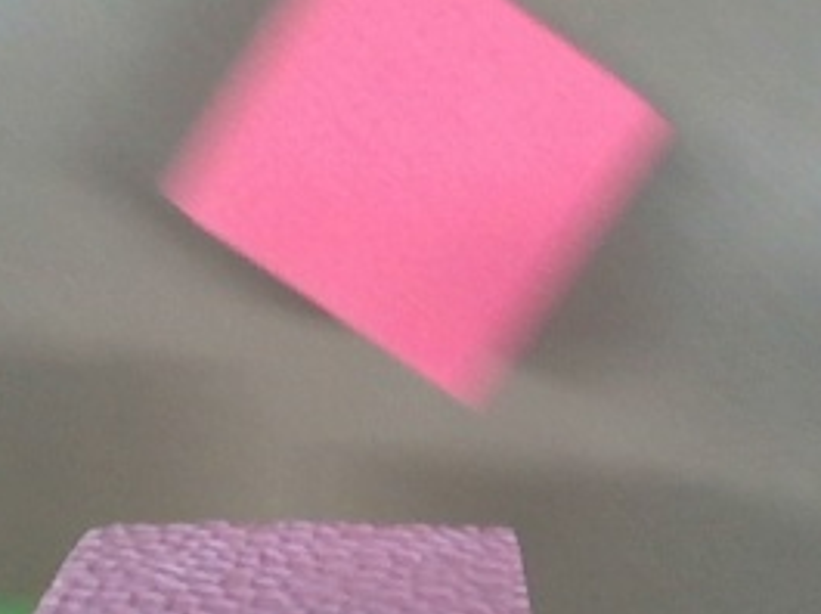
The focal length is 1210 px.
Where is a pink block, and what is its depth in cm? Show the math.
Pixel: (410, 150)
Endpoints: (312, 300), (518, 9)
Span in the image = sqrt((518 - 312)**2 + (300 - 9)**2) = 357 px
Actual span ~ 5.8 cm
Distance = focal length * actual span / span in the image = 1210 * 5.8 / 357 = 19.7 cm
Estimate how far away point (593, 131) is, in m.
0.20
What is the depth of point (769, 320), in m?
0.27
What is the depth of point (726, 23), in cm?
25.3
